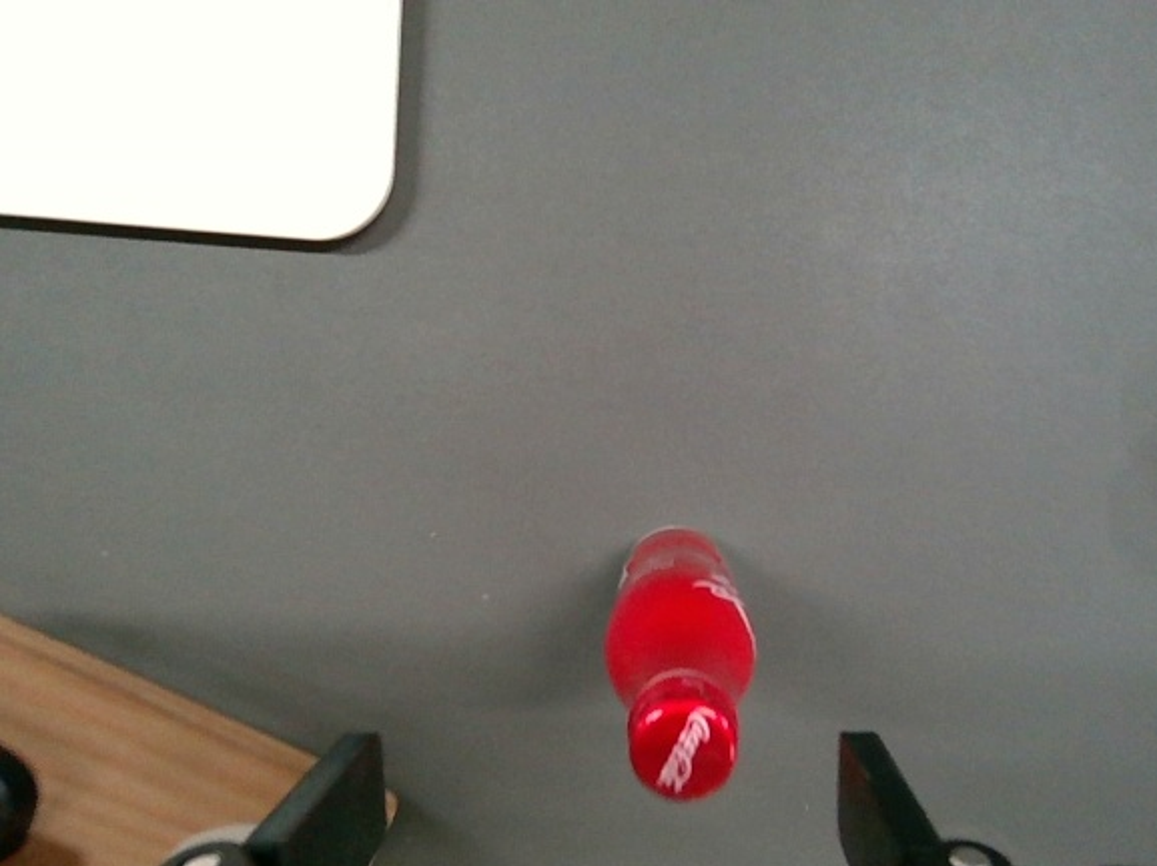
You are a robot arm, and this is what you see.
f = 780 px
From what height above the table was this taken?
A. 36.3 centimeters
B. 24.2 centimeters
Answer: A.
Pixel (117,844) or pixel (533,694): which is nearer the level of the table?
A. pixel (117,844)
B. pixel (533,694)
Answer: B.
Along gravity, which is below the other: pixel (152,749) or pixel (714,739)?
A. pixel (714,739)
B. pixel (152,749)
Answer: B.
